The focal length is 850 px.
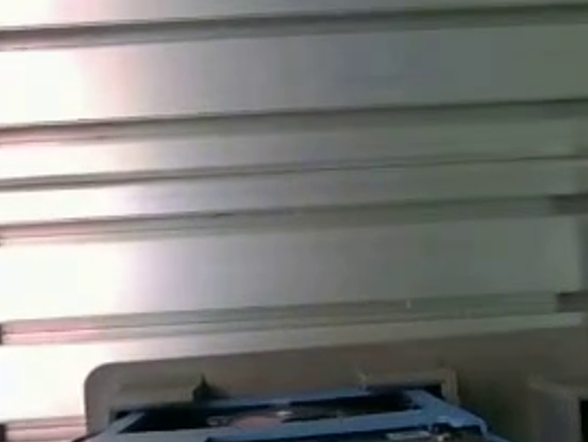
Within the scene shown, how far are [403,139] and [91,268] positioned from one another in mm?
138

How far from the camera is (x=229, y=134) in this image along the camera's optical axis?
1.154 feet

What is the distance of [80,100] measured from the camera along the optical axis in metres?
0.352

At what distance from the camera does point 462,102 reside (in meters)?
0.354

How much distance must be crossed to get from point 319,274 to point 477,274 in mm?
64

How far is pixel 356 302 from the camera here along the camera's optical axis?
13.62 inches

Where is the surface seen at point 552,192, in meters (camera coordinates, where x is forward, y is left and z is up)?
(0.351, -0.107, 0.011)

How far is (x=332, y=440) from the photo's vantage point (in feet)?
0.675

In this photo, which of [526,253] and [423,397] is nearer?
[423,397]

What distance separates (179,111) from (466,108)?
118 millimetres

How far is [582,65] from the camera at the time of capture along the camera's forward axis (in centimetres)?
35.6

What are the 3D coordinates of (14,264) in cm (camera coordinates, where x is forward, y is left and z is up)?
(34.6, 11.3, -1.8)

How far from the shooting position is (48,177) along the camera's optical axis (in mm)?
350

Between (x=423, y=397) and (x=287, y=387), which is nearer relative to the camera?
(x=423, y=397)

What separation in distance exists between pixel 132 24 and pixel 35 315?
125mm

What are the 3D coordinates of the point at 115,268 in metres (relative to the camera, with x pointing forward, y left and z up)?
(0.346, 0.072, -0.019)

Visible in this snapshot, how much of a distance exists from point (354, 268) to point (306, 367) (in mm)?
45

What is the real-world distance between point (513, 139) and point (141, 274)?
6.40 inches

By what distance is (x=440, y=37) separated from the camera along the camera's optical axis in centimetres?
35.6

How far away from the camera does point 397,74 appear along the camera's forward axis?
354 millimetres
